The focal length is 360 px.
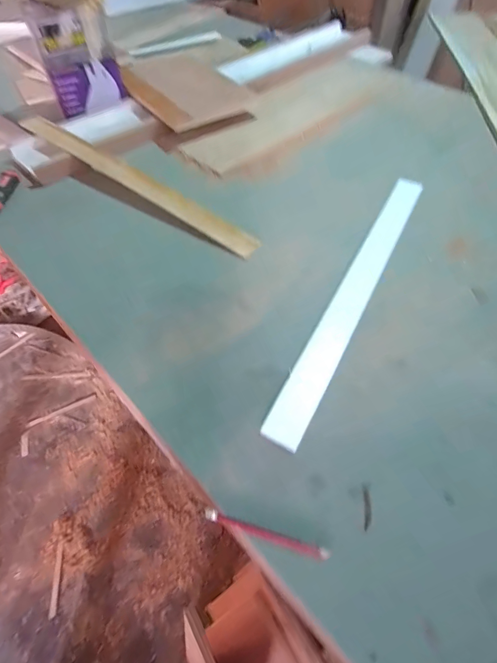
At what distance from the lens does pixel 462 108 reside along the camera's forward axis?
98.1 cm

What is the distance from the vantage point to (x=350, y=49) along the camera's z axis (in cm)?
127.1

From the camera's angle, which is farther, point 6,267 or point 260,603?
point 6,267

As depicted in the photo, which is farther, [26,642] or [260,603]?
[26,642]

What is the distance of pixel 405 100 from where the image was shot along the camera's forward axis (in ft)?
3.399

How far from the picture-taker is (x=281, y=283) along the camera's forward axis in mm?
609

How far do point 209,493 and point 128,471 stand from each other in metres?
0.930

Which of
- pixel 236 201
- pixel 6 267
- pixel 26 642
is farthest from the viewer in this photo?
pixel 6 267

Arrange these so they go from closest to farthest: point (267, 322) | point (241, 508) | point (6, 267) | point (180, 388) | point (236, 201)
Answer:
point (241, 508) < point (180, 388) < point (267, 322) < point (236, 201) < point (6, 267)

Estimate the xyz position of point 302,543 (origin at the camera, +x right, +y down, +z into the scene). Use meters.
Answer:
(0.058, 0.225, 0.384)

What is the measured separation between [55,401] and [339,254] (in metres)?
1.228

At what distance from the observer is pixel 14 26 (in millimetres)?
1348

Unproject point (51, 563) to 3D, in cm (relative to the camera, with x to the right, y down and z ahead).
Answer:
(-59.0, 69.4, 108.0)

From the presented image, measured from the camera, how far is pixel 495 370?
0.512m

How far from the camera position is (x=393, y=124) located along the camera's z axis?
945 millimetres

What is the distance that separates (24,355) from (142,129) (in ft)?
3.578

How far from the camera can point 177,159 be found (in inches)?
33.03

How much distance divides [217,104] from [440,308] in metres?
0.731

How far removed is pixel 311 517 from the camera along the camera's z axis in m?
0.400

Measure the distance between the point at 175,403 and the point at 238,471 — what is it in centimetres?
12.0

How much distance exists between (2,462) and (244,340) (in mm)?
1195

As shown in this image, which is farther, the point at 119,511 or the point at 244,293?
the point at 119,511

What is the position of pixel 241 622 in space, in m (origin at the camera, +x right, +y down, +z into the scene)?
(-0.015, 0.675, 0.840)
